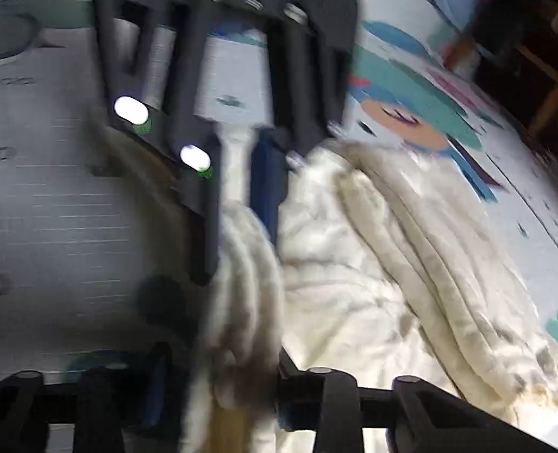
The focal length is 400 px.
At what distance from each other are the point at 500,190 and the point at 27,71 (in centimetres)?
63.5

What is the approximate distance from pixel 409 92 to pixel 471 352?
1.928 ft

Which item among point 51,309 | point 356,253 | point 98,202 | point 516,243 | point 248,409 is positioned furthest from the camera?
point 516,243

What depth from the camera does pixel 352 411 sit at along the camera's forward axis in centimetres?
7.7

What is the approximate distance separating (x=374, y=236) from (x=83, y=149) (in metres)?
0.210

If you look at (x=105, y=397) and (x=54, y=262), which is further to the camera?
(x=54, y=262)

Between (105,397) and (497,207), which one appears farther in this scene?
(497,207)

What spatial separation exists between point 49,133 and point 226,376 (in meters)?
0.219

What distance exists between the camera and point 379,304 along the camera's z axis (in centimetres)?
23.6

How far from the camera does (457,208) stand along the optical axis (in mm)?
319

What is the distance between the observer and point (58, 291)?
0.562 feet

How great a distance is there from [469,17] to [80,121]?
132.0 cm

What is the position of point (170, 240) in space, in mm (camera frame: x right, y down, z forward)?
(-61, 8, 223)

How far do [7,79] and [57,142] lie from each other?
0.351 ft

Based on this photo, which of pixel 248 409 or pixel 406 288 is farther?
pixel 406 288

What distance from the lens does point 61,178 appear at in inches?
8.72

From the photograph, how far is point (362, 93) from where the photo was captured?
557 mm

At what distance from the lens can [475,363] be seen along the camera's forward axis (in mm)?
216

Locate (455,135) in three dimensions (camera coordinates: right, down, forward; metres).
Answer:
(0.307, -0.159, 0.641)

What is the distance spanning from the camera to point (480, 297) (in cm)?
24.6

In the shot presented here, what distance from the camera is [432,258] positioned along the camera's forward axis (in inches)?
10.22

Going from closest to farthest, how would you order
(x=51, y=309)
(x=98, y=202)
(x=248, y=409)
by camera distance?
(x=248, y=409)
(x=51, y=309)
(x=98, y=202)

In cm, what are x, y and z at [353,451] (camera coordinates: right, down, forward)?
(1.4, 3.8, 6.2)
